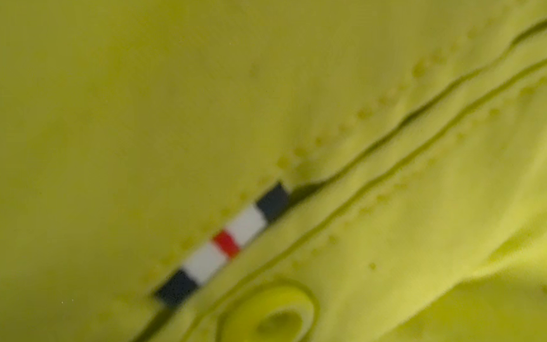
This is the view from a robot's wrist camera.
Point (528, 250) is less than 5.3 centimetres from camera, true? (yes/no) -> No.
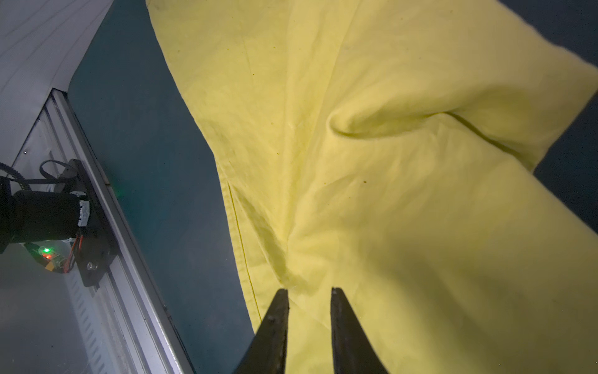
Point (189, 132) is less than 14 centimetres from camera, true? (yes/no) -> No.
